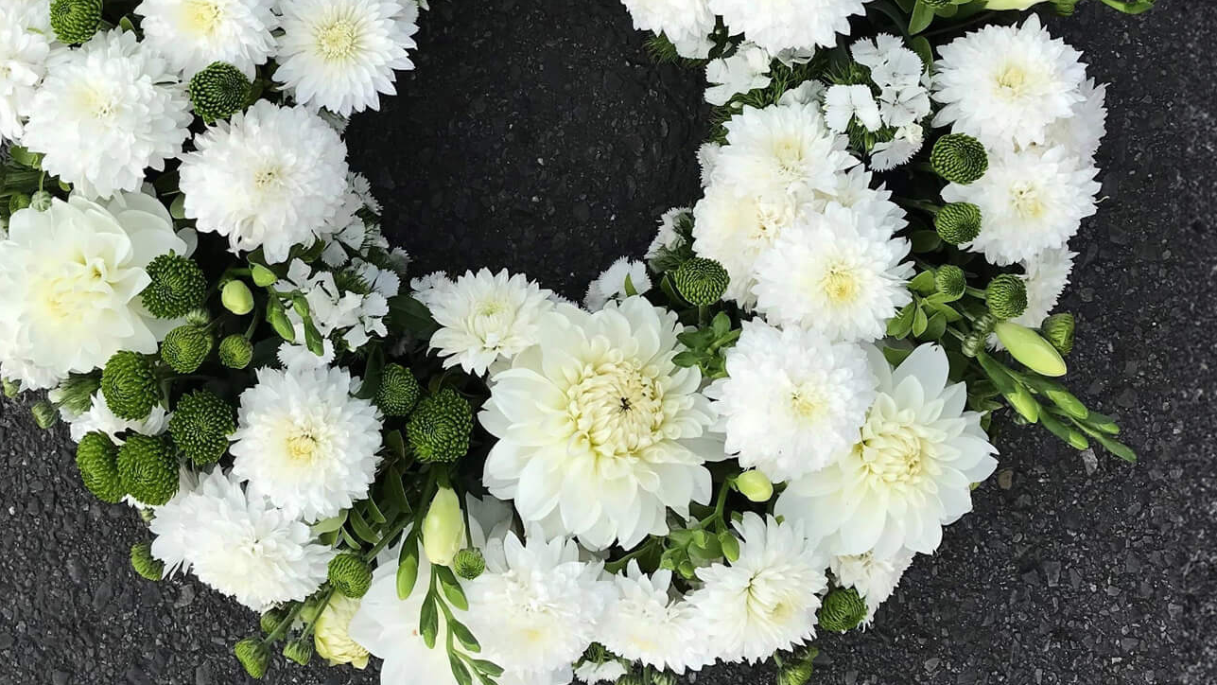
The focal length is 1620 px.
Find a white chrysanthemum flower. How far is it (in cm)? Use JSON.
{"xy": [598, 426], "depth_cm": 55.6}
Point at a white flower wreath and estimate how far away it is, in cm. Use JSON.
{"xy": [302, 15], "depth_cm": 58.0}
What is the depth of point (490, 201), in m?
0.716
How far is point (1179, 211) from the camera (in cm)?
72.0
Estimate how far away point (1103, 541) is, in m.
0.727
